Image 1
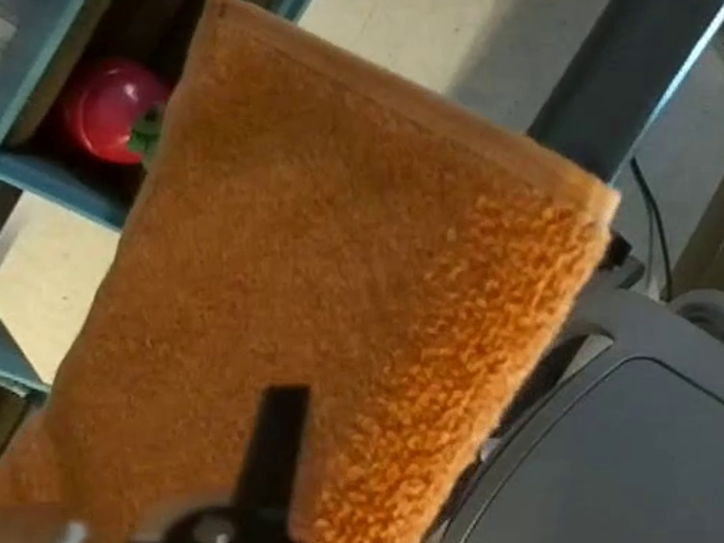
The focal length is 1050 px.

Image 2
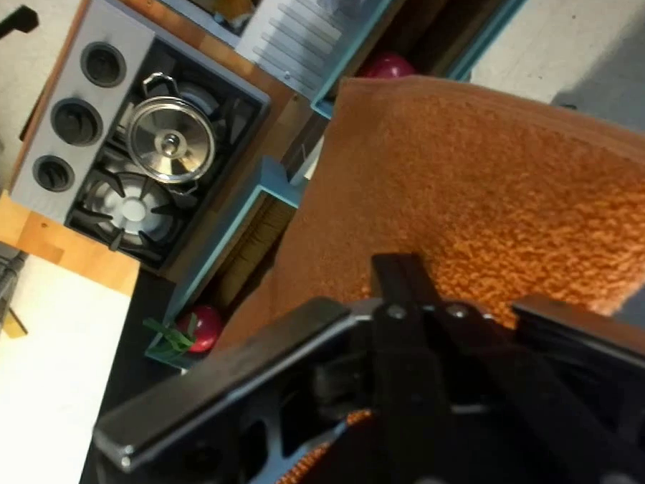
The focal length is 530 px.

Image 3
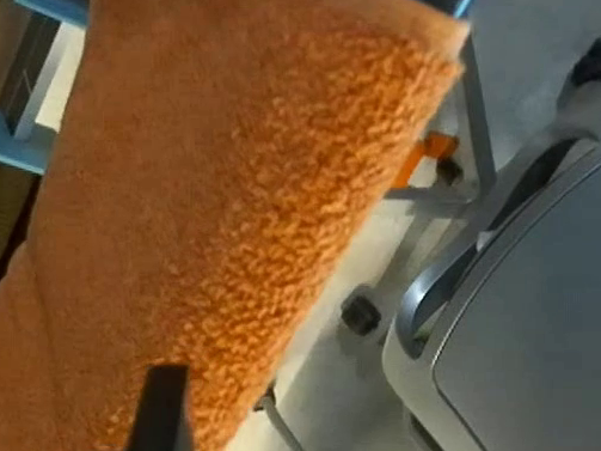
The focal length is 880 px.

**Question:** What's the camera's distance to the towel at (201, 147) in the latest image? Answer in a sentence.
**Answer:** The towel at (201, 147) in the latest image sits 210 millimetres from the camera.

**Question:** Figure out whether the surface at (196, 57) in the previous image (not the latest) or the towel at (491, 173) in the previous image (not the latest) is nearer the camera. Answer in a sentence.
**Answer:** Looking at the towel at (491, 173) in the previous image (not the latest) and the surface at (196, 57) in the previous image (not the latest), what sits nearer the lens is the towel at (491, 173) in the previous image (not the latest).

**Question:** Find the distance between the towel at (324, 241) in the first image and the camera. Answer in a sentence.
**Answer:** Along the camera's viewing axis, the towel at (324, 241) in the first image is 226 millimetres out.

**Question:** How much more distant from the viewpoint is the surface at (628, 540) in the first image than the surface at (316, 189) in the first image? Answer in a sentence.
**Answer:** Along the optical axis, the surface at (628, 540) in the first image is offset behind the surface at (316, 189) in the first image by 667 millimetres.

